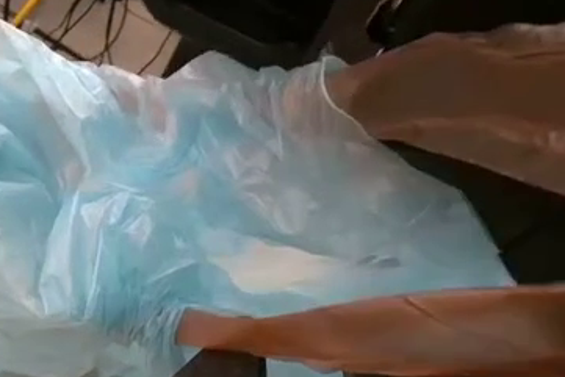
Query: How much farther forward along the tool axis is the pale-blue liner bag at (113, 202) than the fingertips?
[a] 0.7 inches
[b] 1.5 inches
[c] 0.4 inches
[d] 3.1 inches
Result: [b] 1.5 inches
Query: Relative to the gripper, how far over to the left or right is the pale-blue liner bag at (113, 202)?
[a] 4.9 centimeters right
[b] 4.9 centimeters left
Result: [b] 4.9 centimeters left
